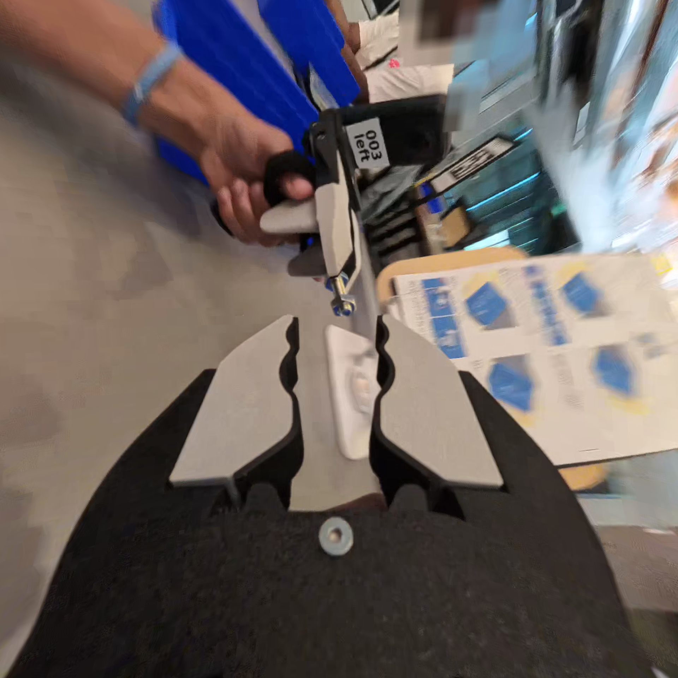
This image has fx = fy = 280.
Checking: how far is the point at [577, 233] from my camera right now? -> The depth is 4.4 m.
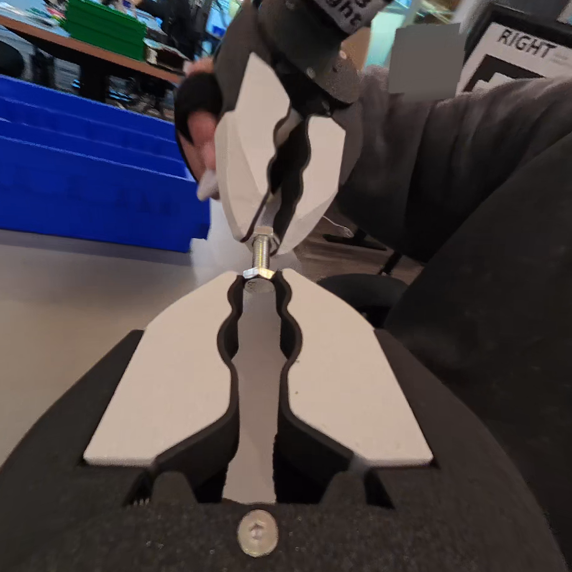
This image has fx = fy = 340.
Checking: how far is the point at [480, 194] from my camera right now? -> The depth is 0.4 m.
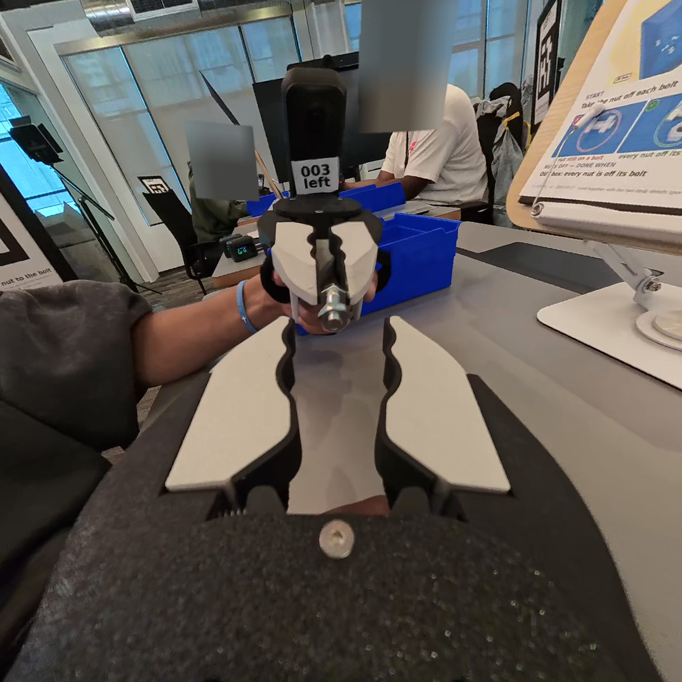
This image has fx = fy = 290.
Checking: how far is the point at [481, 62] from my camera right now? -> The depth is 4.4 m.
